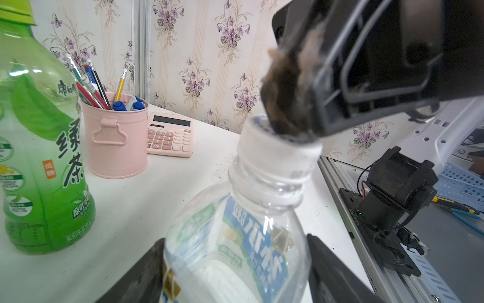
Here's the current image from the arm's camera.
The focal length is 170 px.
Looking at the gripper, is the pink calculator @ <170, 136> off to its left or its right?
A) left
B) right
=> A)
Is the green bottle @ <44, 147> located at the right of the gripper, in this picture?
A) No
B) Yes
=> A)
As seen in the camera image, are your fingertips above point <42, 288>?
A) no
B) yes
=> B)
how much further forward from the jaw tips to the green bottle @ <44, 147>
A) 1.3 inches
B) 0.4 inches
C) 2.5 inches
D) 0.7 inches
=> C)
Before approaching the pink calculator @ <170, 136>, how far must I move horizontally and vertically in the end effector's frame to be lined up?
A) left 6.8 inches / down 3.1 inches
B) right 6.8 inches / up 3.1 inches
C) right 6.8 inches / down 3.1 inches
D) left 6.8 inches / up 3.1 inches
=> A)
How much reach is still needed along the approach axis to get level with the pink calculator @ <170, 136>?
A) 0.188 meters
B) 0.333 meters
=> B)
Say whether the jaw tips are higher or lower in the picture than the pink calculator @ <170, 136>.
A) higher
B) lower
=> B)
